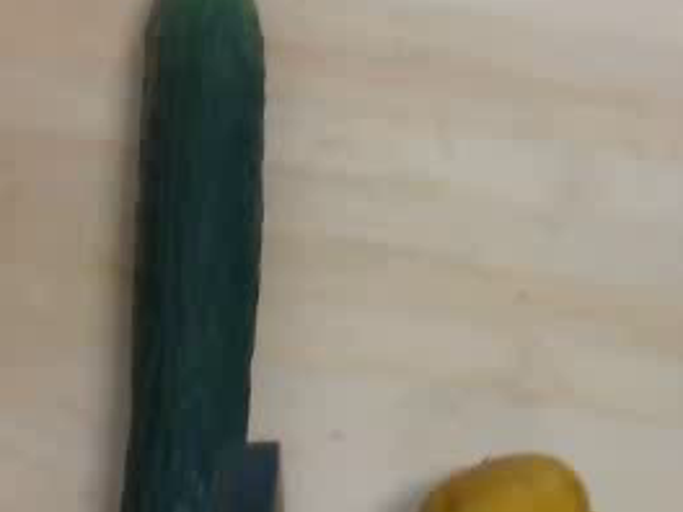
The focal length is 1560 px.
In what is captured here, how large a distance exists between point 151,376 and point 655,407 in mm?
159

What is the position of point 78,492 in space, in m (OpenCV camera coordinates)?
(-0.078, 0.070, 0.464)

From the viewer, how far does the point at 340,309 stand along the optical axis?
19.49 inches

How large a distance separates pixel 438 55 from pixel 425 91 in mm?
15

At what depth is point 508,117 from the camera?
20.90 inches

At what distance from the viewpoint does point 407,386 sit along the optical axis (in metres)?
0.485

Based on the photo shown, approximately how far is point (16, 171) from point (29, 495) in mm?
110

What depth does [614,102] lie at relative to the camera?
0.536 m

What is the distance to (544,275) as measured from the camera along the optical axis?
1.658 feet

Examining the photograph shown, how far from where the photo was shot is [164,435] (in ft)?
1.435

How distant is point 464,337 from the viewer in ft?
1.619

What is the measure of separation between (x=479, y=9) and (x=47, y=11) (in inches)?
5.87

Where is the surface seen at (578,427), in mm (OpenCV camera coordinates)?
(74, 54, 483)

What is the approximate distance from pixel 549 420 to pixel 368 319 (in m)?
0.065

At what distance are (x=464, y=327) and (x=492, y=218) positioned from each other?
41mm

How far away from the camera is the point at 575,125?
531 millimetres

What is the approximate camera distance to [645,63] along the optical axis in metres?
0.545

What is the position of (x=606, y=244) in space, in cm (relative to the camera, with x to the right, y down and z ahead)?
(8.7, -0.4, 51.2)
